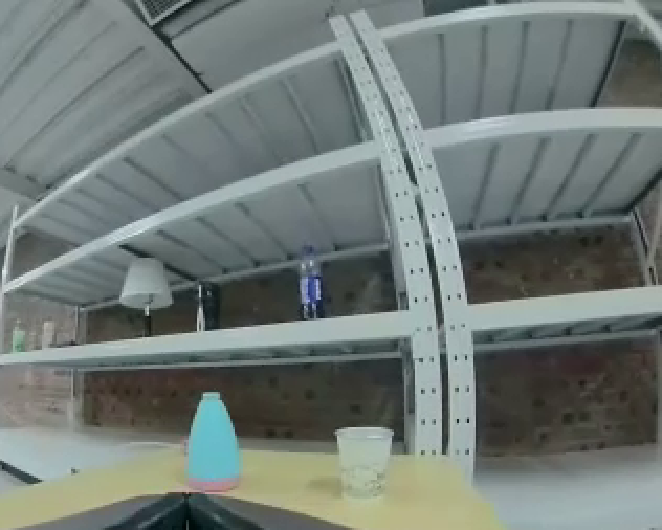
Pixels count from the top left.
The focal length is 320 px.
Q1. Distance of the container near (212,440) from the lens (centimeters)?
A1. ~36.9 cm

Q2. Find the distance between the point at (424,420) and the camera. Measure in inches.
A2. ~23.8 in

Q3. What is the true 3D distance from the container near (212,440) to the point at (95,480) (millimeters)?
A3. ~212 mm

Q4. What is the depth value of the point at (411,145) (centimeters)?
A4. ~80.3 cm

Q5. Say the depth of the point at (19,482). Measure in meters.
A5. ~1.209 m

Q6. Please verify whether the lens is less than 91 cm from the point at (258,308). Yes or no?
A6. no

